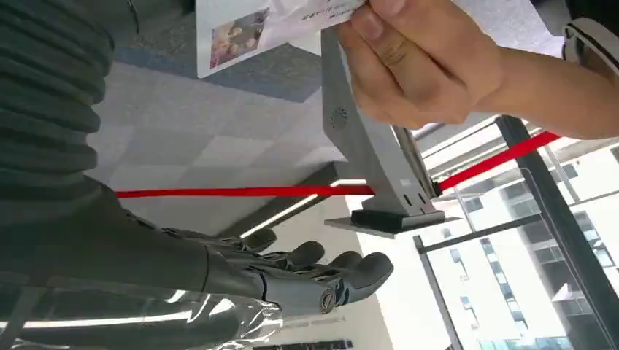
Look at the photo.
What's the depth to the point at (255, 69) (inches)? I'd say 68.4 inches.
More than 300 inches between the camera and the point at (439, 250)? No.
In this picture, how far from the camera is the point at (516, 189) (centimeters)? I'd say 344.3 centimeters.
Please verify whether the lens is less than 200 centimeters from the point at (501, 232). No.
